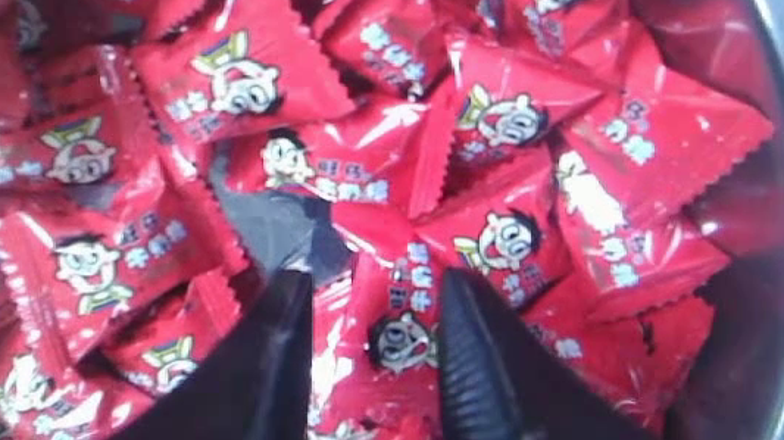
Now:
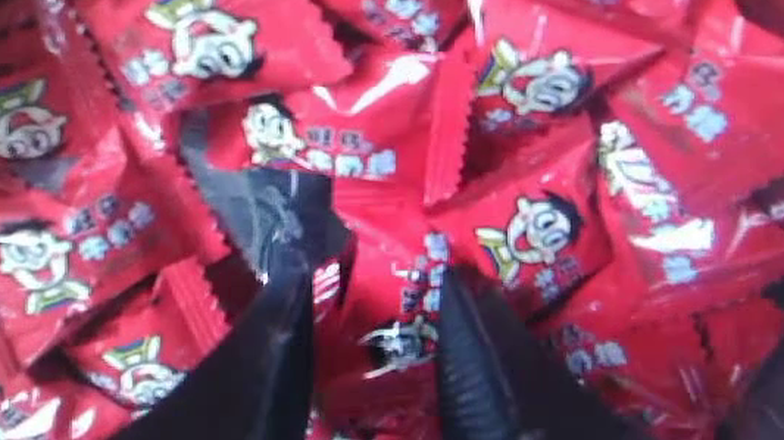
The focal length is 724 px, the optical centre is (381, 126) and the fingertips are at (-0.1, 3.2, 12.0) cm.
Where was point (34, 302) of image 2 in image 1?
[85, 304]
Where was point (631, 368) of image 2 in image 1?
[587, 361]
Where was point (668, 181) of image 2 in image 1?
[613, 199]
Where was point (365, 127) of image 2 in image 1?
[365, 159]
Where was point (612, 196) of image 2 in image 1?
[570, 214]
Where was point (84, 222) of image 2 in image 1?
[130, 235]
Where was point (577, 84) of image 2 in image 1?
[536, 121]
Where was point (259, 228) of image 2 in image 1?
[273, 245]
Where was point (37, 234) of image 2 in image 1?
[91, 245]
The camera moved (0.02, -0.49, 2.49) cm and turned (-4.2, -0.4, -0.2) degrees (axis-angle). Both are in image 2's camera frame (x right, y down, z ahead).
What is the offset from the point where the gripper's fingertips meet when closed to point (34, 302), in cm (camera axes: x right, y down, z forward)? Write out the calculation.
Same point in image 1: (85, 304)
Lens distortion: small
With the camera's turn undone = (85, 304) rotated by (4.2, 0.4, 0.2) degrees = (95, 247)
Parallax in x = 95 − 34 = 61 px
Pixels from centre = 95 − 381 = -286 px
Depth = (focal length × move right − pixels from centre × move ahead) ÷ parallax = (724 × 0.02 − (-286) × 2.49) ÷ 61 = (14.48 − (-712.14)) ÷ 61 = 726.62 ÷ 61 = 11.9 cm
Right of the camera = (x − centre x) × depth ÷ focal length = (34 − 381) × 11.9 ÷ 724 = -5.7 cm
Down from the camera = (y − centre y) × depth ÷ focal length = (302 − 126) × 11.9 ÷ 724 = 2.9 cm
From the fingertips = (right, down, depth) − fingertips = (-5.7, 2.9, 11.9) − (-0.1, 3.2, 12.0) = (-5.6, -0.3, -0.1) cm
Between the fingers? no
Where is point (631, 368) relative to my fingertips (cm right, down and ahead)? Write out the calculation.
Same point in image 1: (587, 361)
Lens distortion: small
With the camera's turn undone = (587, 361) rotated by (4.2, 0.4, 0.2) degrees = (587, 305)
Parallax in y = 305 − 368 = -63 px
Pixels from centre = 305 − 126 = 179 px
Depth = (focal length × move down − pixels from centre × move ahead) ÷ parallax = (724 × (-0.49) − 179 × 2.49) ÷ (-63) = (-354.76 − 445.71) ÷ (-63) = -800.47 ÷ (-63) = 12.7 cm
Right of the camera = (x − centre x) × depth ÷ focal length = (631 − 381) × 12.7 ÷ 724 = 4.4 cm
Down from the camera = (y − centre y) × depth ÷ focal length = (368 − 126) × 12.7 ÷ 724 = 4.2 cm
From the fingertips = (right, down, depth) − fingertips = (4.4, 4.2, 12.7) − (-0.1, 3.2, 12.0) = (4.5, 1.0, 0.7) cm
Between the fingers? maybe
